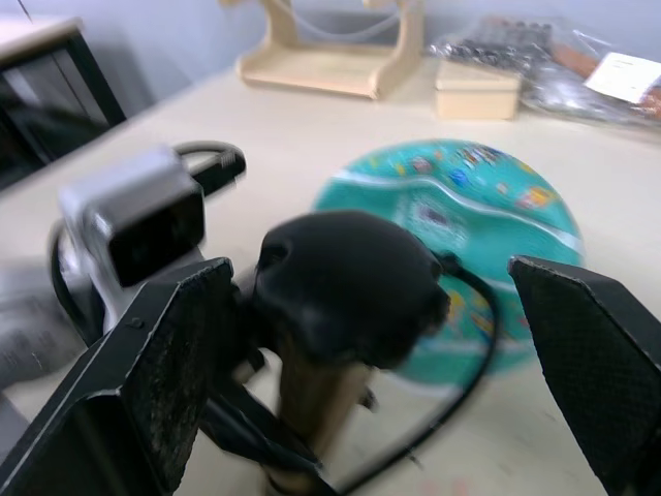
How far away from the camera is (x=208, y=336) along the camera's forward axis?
87mm

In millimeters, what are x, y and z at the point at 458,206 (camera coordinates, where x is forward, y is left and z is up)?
(246, -78, 23)

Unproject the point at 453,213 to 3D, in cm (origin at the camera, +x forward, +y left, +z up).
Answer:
(25.0, -7.6, 1.9)

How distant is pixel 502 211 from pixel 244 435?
0.574ft

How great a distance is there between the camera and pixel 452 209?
9.83 inches

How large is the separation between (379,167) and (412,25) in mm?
470

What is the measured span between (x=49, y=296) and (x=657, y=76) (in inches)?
23.43

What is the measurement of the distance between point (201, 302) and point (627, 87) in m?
0.548

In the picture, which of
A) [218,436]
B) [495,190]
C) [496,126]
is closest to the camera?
[218,436]

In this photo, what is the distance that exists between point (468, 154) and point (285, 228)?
164 millimetres

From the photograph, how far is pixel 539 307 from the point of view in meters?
0.088

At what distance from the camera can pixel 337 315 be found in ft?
0.299

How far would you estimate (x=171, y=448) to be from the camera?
68 mm

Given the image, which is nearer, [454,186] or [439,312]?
[439,312]

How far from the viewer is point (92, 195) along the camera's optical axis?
14.7 centimetres

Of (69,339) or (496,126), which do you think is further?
(496,126)

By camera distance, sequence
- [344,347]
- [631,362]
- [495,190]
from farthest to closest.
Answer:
[495,190] > [344,347] > [631,362]

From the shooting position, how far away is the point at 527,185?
220 mm

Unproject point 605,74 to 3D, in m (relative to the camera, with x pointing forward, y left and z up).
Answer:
(0.466, -0.323, 0.199)

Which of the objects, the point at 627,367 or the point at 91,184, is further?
the point at 91,184

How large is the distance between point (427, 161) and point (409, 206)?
0.110 ft

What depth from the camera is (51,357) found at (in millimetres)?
227

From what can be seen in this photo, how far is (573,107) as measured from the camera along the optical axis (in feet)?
1.609
